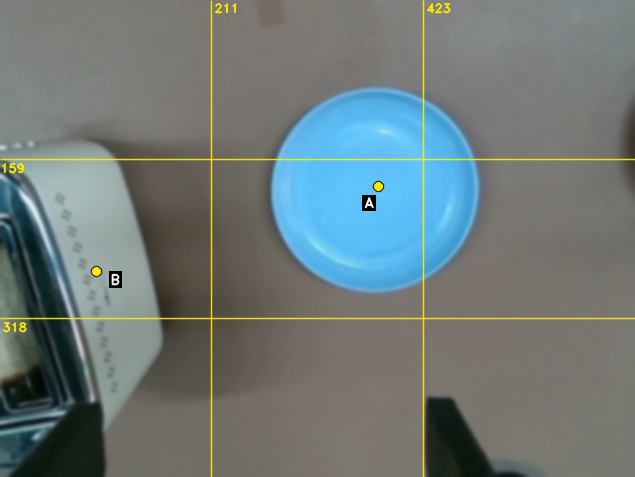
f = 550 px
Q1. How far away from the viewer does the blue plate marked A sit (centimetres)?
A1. 54.2 cm

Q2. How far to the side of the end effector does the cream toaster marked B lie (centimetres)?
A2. 15.7 cm to the left

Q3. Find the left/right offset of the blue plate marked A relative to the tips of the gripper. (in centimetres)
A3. 8.4 cm to the right

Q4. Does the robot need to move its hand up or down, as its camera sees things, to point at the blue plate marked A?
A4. Up

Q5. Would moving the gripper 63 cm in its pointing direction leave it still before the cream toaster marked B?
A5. No

